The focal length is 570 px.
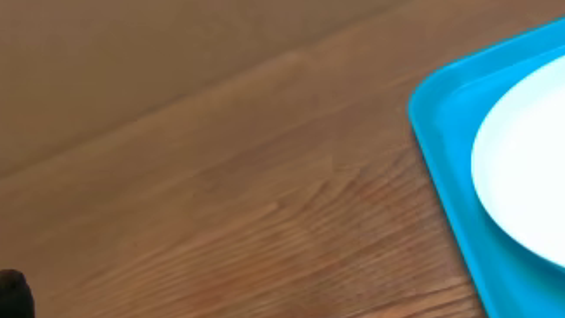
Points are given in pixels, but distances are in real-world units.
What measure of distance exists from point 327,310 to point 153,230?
0.19 meters

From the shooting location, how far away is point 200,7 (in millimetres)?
599

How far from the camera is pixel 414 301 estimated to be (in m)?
0.29

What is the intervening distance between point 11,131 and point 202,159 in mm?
307

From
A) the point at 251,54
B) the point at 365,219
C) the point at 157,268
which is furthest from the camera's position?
the point at 251,54

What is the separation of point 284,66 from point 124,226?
226mm

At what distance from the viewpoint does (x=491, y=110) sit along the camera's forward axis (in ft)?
1.23

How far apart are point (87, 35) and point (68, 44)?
0.081ft

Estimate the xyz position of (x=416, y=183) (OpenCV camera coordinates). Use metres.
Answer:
(0.085, 0.015, 0.359)

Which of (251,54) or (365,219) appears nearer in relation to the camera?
(365,219)

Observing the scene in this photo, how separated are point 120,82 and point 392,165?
0.38m

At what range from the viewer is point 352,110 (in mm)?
463

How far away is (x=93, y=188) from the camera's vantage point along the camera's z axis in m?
0.57

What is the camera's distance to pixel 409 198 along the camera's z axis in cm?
35.1

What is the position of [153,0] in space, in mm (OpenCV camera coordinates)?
(-137, -169, 595)

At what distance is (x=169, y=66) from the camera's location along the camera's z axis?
638 mm

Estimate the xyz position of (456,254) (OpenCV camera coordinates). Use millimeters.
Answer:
(93, 50, 302)

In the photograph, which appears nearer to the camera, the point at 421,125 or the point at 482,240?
the point at 482,240

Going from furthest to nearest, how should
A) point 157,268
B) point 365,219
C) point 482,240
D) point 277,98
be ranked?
1. point 277,98
2. point 157,268
3. point 365,219
4. point 482,240

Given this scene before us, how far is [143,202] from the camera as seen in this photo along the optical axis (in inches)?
19.71

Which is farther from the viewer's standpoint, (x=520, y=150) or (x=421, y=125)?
(x=421, y=125)

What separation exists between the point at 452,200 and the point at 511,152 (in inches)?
1.81

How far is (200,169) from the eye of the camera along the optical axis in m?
0.50
